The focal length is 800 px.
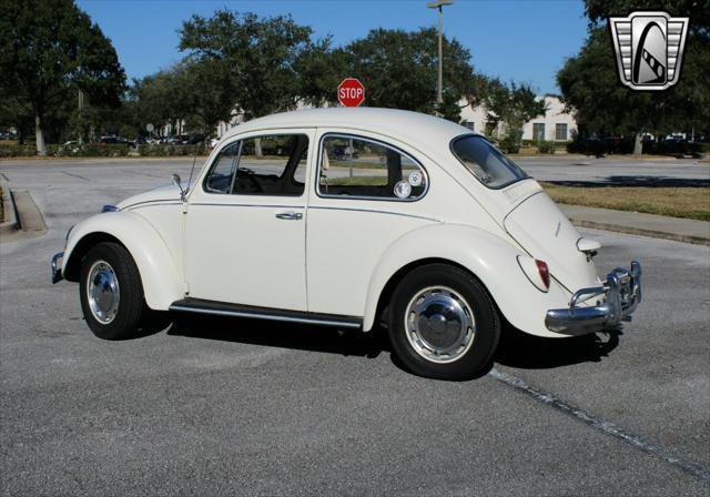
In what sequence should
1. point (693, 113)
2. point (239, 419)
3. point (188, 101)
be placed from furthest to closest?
point (188, 101) > point (693, 113) > point (239, 419)

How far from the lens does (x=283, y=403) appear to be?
16.2 ft

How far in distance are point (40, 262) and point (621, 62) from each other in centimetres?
2165

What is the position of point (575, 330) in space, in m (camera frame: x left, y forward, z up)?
(-1.40, 5.09, -0.52)

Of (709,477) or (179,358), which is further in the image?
(179,358)

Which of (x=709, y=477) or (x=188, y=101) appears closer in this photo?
(x=709, y=477)

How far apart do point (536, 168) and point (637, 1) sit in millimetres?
17280

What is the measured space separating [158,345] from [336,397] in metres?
1.90

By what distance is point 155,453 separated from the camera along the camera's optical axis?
4.15 meters

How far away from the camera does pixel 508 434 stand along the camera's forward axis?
4.43 metres

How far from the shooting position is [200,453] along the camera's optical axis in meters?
4.16

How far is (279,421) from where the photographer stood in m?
4.62

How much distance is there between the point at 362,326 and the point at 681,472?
2247 millimetres

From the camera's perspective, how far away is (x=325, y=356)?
5.97 m

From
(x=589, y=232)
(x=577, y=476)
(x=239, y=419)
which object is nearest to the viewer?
(x=577, y=476)

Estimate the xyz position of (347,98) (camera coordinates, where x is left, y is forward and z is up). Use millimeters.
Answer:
(194, 21469, 4041)

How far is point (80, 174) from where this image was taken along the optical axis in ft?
101

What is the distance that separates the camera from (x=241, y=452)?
417cm

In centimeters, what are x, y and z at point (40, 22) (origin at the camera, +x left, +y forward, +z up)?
(2113, 5366, 1517)

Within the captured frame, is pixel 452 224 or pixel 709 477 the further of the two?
pixel 452 224

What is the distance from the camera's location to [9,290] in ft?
27.7

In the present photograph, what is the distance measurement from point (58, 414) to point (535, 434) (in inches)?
109

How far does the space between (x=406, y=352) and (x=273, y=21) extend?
5459cm
